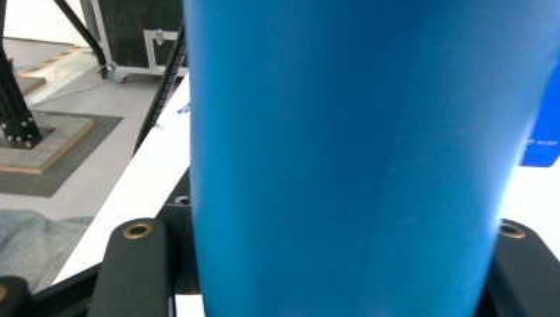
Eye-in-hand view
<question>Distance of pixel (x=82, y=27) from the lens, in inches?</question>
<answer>67.8</answer>
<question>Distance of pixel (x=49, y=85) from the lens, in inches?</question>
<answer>72.9</answer>
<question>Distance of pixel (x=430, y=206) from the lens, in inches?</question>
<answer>1.8</answer>
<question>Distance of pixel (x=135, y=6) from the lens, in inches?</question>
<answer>61.6</answer>
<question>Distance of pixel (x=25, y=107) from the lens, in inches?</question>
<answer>50.6</answer>
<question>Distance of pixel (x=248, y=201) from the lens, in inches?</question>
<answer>2.0</answer>
